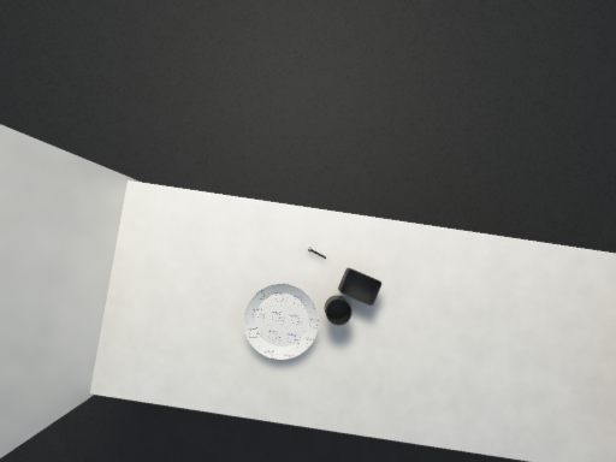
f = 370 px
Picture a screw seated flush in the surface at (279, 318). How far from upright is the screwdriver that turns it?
0°.
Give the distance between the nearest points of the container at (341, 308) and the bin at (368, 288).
1 centimeter.
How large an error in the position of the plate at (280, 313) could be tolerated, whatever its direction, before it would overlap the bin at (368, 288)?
7 centimeters.
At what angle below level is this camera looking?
87°.
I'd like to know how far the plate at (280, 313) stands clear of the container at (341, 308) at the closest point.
2 centimeters.
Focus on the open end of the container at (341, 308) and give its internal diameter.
6 centimeters.
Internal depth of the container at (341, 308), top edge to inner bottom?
6 centimeters.
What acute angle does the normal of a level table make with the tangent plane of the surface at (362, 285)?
90°.
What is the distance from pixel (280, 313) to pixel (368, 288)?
24 centimeters.
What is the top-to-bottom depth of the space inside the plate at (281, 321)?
2 centimeters.
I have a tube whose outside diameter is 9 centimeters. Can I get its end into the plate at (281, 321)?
Yes.
